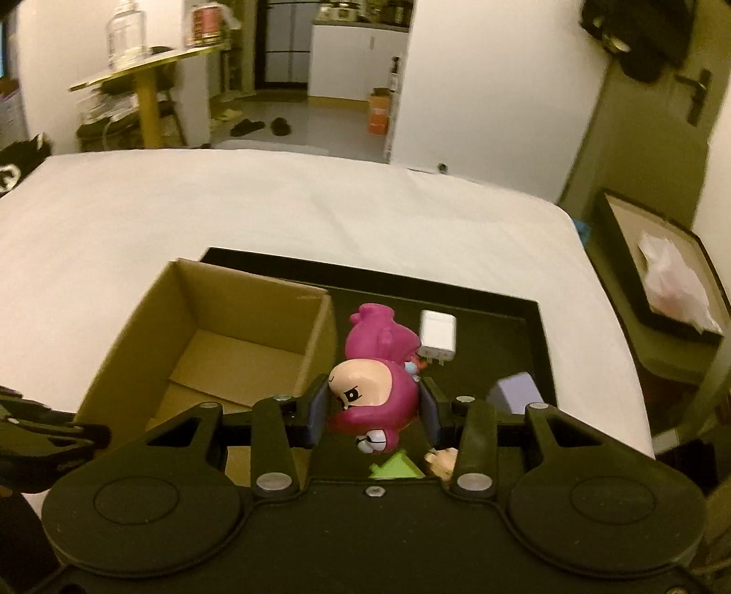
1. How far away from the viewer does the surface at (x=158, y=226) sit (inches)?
about 17.6 inches
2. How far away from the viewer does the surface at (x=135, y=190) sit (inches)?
about 20.5 inches
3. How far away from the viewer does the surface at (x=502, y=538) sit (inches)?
about 1.6 inches
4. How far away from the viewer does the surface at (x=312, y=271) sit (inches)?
about 14.8 inches
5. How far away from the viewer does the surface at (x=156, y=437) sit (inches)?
about 2.6 inches
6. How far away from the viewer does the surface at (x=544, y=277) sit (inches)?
about 18.3 inches
